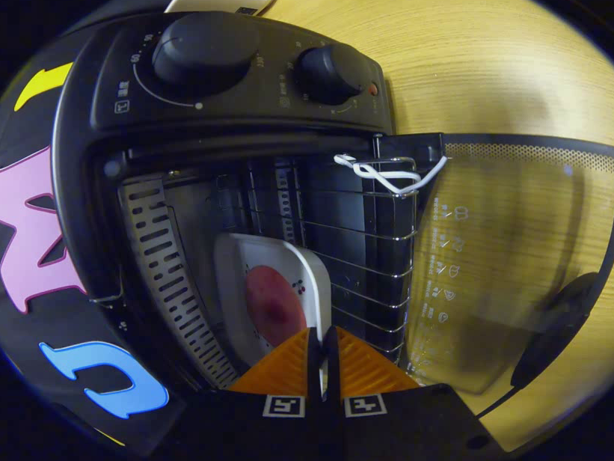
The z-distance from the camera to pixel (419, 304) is 173 mm.
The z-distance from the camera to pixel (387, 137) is 136 mm.
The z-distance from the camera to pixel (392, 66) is 129 mm.
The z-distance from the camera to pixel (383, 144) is 139 mm.
